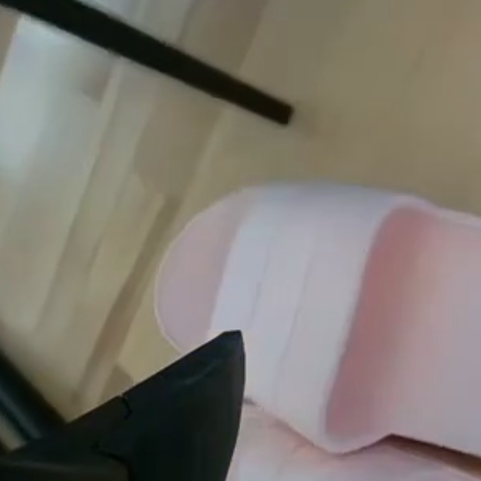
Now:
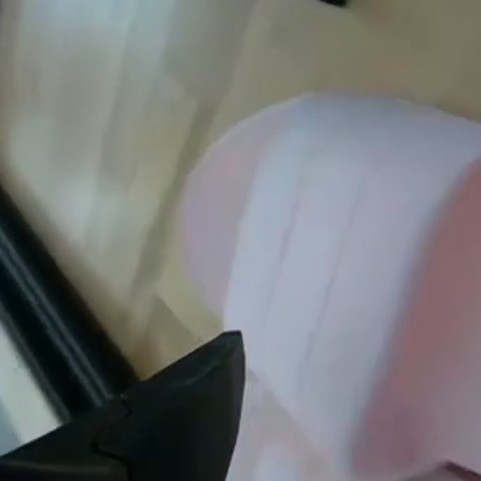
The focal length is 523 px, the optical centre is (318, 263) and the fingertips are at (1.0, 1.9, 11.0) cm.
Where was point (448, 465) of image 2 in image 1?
[391, 436]
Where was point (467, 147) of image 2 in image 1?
[384, 202]
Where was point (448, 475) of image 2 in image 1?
[390, 444]
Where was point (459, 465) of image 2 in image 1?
[400, 436]
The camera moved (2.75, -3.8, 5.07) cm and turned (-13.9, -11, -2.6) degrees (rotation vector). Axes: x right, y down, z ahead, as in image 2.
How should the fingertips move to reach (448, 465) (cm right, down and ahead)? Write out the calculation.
In image 1: (391, 436)
Lens distortion: small
Corrected for the turn = (391, 436) rotated by (13.9, 11, 2.6) degrees = (486, 313)
Disparity in y = 313 - 465 = -152 px
Pixels from centre = 313 - 263 = 50 px
Depth = (focal length · move down - pixels from centre · move ahead) / disparity = (523 · (-3.8) - 50 · 5.07) / (-152) = (-1987.4 - 253.5) / (-152) = -2240.9 / (-152) = 14.7 cm
Right of the camera = (x - centre x) · depth / focal length = (448 - 318) · 14.7 / 523 = 3.7 cm
Down from the camera = (y - centre y) · depth / focal length = (465 - 263) · 14.7 / 523 = 5.7 cm
From the fingertips = (right, down, depth) - fingertips = (3.7, 5.7, 14.7) - (1.0, 1.9, 11.0) = (2.7, 3.8, 3.7) cm
Between the fingers? no
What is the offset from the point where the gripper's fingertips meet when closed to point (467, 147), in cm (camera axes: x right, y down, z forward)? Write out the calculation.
In image 1: (384, 202)
Lens distortion: small
Corrected for the turn = (384, 202) rotated by (13.9, 11, 2.6) degrees = (504, 66)
Disparity in y = 66 - 147 = -81 px
Pixels from centre = 66 - 263 = -197 px
Depth = (focal length · move down - pixels from centre · move ahead) / disparity = (523 · (-3.8) - (-197) · 5.07) / (-81) = (-1987.4 - (-998.79)) / (-81) = -988.61 / (-81) = 12.2 cm
Right of the camera = (x - centre x) · depth / focal length = (467 - 318) · 12.2 / 523 = 3.5 cm
Down from the camera = (y - centre y) · depth / focal length = (147 - 263) · 12.2 / 523 = -2.7 cm
From the fingertips = (right, down, depth) - fingertips = (3.5, -2.7, 12.2) - (1.0, 1.9, 11.0) = (2.5, -4.6, 1.2) cm
Between the fingers? no
